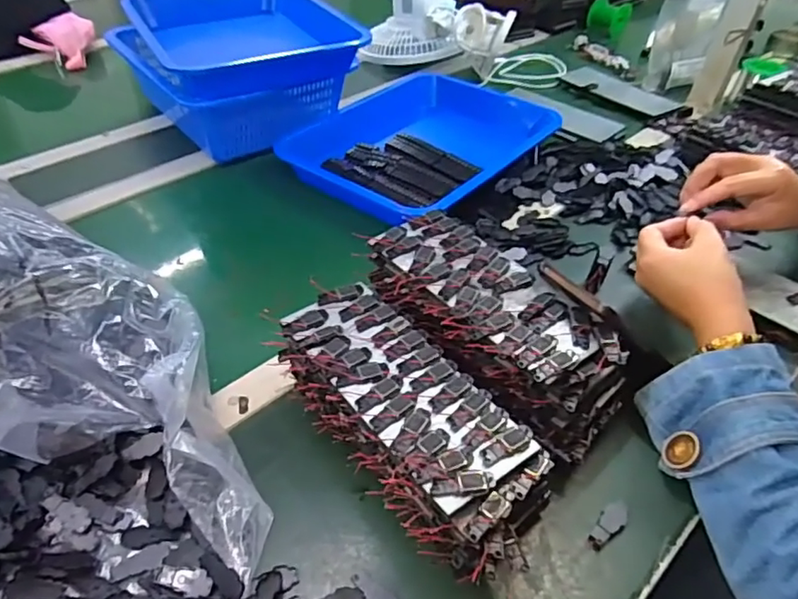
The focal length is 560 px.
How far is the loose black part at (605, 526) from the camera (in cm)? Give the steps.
Edge pixels: (622, 502), (595, 551)
Physical size ≈ 4.0 cm
Size in pixels = √((622 - 595)² + (551 - 502)²) = 56 px
Depth = focal length · physical size / size in pixels = 560 · 4.0 / 56 = 40.0 cm
